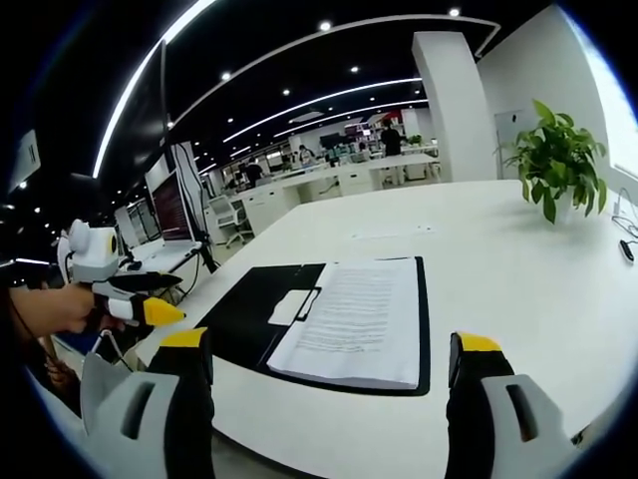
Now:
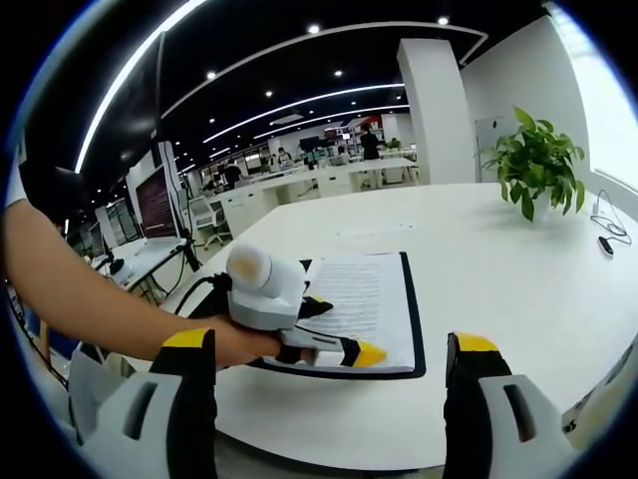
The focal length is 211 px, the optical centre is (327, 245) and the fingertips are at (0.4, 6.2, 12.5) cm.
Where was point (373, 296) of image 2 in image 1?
[384, 306]
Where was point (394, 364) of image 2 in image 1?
[398, 380]
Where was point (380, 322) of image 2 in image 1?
[388, 334]
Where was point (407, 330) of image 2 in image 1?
[414, 344]
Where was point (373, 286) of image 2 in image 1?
[385, 295]
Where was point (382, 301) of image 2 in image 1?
[392, 311]
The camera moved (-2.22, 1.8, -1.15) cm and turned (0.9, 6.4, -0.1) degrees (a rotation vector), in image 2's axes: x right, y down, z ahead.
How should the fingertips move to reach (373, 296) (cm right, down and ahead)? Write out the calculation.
Same point in image 1: (384, 306)
Lens distortion: too large to triangulate
Depth by eye ≈ 35.5 cm
Right of the camera ≈ 8.1 cm
Down from the camera ≈ 9.0 cm
From the fingertips = (right, down, depth) − fingertips = (8.1, 9.0, 35.5) − (0.4, 6.2, 12.5) = (7.7, 2.8, 23.0) cm
Between the fingers? no
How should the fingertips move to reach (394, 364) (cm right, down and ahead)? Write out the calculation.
Same point in image 1: (398, 380)
Lens distortion: too large to triangulate
Depth by eye ≈ 22.2 cm
Right of the camera ≈ 8.3 cm
Down from the camera ≈ 14.8 cm
From the fingertips = (right, down, depth) − fingertips = (8.3, 14.8, 22.2) − (0.4, 6.2, 12.5) = (7.9, 8.6, 9.7) cm
Between the fingers? no
